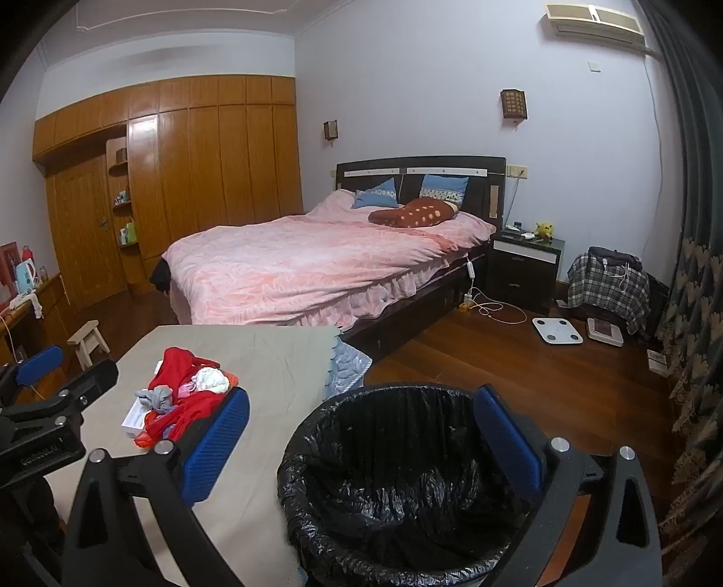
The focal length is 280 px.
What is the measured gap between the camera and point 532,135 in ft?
4.788

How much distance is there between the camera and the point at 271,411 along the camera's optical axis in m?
0.410

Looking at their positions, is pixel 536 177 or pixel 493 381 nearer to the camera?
pixel 493 381

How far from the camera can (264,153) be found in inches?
121.82

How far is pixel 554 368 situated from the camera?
1117mm

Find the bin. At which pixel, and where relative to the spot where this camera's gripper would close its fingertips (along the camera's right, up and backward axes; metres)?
(316, 416), offset (-0.064, -0.116, -0.239)

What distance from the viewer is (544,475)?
5.8 cm

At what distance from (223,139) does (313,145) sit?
3.920 feet

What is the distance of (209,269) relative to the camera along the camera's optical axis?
949 millimetres

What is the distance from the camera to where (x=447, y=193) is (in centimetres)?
194.8

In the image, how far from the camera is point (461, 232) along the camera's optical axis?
164.3cm

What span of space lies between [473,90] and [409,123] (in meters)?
0.719

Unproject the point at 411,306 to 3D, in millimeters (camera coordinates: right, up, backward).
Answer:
(245, 7, -1351)

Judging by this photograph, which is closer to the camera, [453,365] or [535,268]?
[453,365]

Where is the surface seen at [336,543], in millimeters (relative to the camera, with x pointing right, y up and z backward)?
(-24, -227, -194)

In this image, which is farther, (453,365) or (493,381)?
(453,365)

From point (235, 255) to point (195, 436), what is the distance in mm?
1272

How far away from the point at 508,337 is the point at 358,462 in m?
1.286
